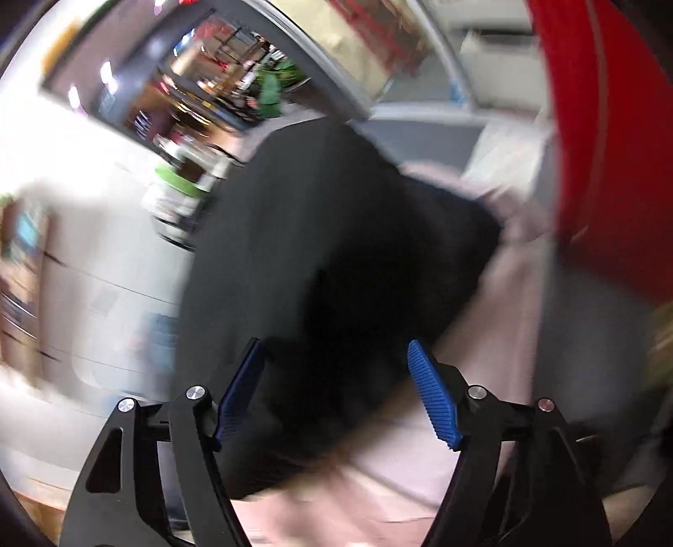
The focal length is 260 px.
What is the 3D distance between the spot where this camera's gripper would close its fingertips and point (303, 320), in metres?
0.024

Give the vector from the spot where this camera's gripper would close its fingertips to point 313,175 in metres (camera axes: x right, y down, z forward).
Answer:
(-0.013, -0.095, 0.011)

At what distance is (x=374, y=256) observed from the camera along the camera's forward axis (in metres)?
0.132

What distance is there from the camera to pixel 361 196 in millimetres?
134

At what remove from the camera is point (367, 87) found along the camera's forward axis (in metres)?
1.753

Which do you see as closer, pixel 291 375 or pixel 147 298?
pixel 291 375

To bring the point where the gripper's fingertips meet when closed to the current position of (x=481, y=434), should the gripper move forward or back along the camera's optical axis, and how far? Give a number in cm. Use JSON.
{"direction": "back", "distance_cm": 7.3}

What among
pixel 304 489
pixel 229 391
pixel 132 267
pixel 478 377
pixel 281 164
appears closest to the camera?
pixel 229 391

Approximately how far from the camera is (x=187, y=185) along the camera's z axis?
2.669 feet

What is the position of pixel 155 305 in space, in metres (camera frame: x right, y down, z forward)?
(-1.103, 0.176, 1.304)

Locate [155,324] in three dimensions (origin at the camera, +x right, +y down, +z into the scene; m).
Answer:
(-0.980, 0.263, 1.146)

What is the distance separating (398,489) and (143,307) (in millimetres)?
1588

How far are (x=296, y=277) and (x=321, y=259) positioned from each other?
15 millimetres

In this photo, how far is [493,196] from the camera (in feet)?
0.913

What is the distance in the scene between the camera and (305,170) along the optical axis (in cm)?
14.8

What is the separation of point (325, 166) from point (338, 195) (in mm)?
23

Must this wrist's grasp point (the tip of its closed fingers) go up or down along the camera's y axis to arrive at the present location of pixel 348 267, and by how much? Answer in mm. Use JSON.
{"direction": "up", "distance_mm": 41}

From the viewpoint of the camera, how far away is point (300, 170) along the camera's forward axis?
0.151 meters

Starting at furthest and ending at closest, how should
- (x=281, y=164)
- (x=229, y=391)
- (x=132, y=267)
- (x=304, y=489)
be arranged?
1. (x=132, y=267)
2. (x=304, y=489)
3. (x=281, y=164)
4. (x=229, y=391)

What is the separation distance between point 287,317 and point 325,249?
0.038 m

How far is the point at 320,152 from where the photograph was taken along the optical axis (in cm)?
14.6

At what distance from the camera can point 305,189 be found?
14.1cm

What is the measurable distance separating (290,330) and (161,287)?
1.568m

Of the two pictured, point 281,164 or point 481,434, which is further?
point 281,164

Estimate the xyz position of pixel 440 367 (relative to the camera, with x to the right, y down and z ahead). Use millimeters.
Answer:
(41, 36, 90)

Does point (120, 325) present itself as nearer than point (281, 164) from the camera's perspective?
No

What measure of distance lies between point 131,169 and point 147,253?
0.485 m
